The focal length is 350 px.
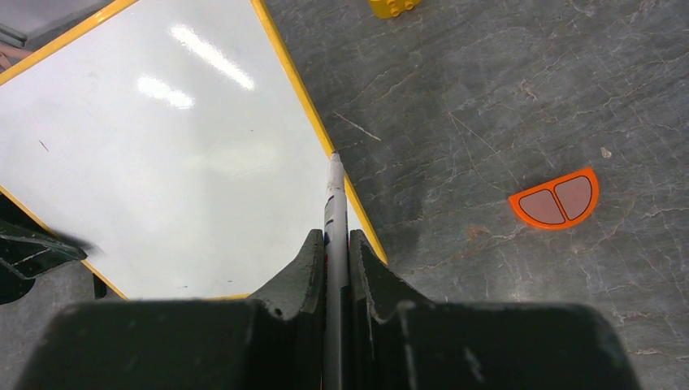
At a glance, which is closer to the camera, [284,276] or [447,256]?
[284,276]

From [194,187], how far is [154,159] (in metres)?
0.038

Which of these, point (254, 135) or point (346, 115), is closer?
point (254, 135)

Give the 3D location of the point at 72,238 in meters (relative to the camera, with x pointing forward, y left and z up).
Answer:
(0.372, 0.289, -0.045)

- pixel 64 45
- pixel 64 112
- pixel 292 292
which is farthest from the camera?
pixel 64 112

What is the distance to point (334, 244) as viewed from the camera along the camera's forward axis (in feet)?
0.393

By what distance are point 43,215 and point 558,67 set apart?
1.708ft

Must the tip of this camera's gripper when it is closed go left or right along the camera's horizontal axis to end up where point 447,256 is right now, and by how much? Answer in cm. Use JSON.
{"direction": "right", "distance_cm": 10.0}

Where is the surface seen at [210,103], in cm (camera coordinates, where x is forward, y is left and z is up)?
(24.8, 9.4, 6.6)

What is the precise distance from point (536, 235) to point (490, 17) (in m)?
0.218

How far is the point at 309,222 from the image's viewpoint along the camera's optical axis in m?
0.302

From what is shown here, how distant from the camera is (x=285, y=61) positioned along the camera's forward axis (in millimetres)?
221

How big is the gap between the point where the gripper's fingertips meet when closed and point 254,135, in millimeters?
140

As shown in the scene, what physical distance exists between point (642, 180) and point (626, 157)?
0.022 metres

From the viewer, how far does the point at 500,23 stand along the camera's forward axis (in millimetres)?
343

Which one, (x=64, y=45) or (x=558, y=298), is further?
(x=558, y=298)

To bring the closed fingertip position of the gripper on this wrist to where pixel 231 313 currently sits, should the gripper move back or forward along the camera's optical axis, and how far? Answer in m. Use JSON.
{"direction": "back", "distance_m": 0.117}

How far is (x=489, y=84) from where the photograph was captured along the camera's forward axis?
0.339 metres

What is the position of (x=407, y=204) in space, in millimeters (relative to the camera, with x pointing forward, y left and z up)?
(353, -65, -8)

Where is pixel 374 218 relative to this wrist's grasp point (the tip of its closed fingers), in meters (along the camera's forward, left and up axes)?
(0.215, -0.034, -0.005)

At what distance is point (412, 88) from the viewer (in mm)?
369

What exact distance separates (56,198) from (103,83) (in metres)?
0.158

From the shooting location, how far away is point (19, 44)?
2.415 ft

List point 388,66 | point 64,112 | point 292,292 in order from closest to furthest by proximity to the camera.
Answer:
point 292,292
point 64,112
point 388,66

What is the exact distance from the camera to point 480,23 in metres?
0.351

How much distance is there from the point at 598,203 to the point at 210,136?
0.318m

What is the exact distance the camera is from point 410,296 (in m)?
0.079
